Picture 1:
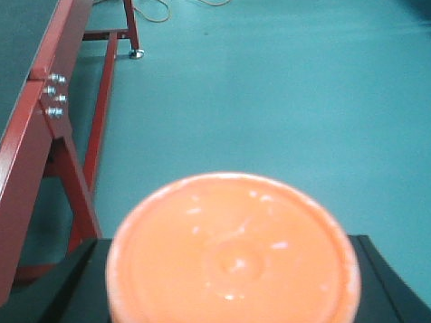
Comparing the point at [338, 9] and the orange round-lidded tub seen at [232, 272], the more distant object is the point at [338, 9].
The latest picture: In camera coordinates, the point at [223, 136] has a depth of 178.1 centimeters.
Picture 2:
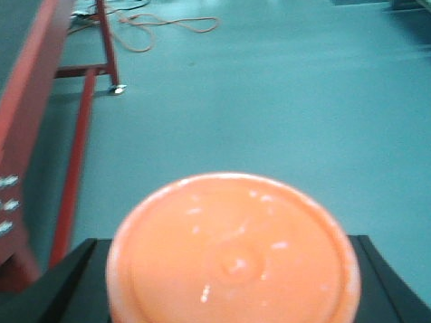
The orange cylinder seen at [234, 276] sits 8.9 centimeters from the camera.
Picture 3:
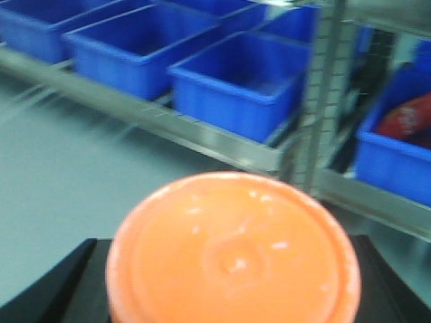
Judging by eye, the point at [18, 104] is 217.9 centimeters from the camera.
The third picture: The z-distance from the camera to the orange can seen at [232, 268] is 9.1 centimeters.
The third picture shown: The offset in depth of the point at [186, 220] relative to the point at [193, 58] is -128.3 centimeters.
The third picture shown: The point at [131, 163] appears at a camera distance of 185.1 centimeters.
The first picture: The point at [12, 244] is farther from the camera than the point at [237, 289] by 52.3 centimeters.
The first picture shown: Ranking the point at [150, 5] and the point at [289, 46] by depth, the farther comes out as the point at [150, 5].
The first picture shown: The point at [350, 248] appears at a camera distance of 9.1 centimeters.
